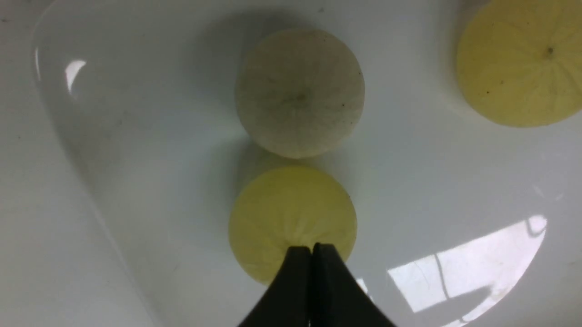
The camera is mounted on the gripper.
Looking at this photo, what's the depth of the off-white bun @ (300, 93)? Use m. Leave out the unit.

0.152

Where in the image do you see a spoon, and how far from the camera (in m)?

no spoon in view

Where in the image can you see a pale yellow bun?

(291, 218)

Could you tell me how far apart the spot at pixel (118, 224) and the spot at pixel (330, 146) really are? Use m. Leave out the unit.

0.111

